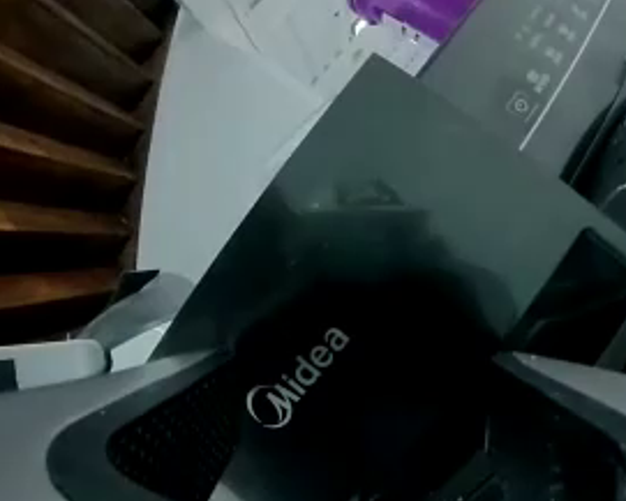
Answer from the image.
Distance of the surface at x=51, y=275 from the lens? 134.4 cm.
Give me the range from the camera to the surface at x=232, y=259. 10.1 cm.
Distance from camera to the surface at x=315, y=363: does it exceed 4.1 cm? Yep.
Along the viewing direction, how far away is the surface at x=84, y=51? 123.7 cm.
